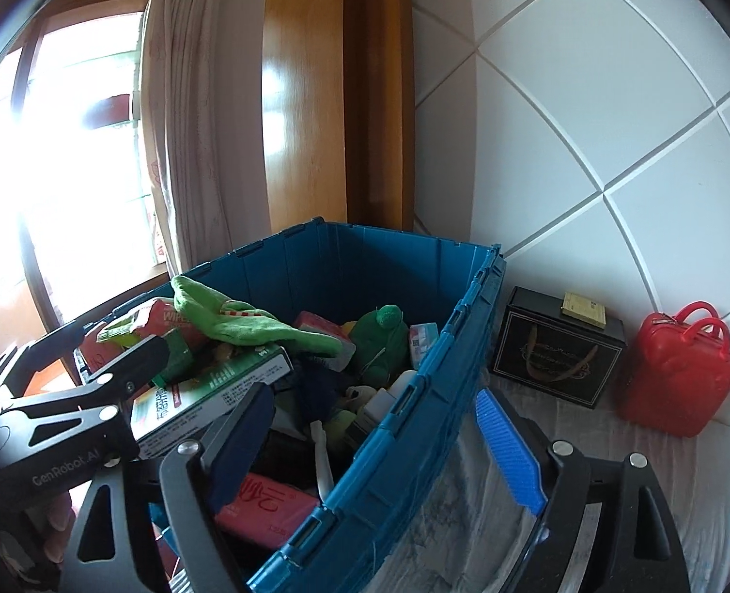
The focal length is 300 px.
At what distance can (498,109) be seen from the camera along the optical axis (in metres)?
0.490

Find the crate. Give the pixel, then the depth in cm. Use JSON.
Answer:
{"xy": [421, 405], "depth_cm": 18.9}

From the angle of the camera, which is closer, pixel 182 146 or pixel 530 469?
pixel 530 469

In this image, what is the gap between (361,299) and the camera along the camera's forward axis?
668mm

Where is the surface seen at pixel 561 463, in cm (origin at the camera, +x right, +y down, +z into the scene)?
(6.0, 5.1, 6.6)

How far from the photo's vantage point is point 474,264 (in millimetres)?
503

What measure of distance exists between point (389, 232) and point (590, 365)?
48.6cm

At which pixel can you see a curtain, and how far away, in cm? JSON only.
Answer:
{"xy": [194, 148], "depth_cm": 100.1}

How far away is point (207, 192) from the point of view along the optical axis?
1136 millimetres

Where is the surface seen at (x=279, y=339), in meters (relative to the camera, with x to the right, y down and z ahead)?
(-0.067, 0.034, 0.225)

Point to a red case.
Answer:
[678,372]

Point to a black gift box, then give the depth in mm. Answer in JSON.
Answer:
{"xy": [557, 352], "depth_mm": 485}

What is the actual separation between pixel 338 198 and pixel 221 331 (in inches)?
19.76

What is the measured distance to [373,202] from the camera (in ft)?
2.134

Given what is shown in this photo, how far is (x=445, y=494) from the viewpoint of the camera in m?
0.369

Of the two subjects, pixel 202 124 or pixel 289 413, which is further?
pixel 202 124

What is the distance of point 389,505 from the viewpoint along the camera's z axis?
135 mm

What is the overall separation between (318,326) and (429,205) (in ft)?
1.425

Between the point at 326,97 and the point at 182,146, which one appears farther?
the point at 182,146

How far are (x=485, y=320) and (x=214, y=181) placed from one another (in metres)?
1.288

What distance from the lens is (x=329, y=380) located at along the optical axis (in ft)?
0.940
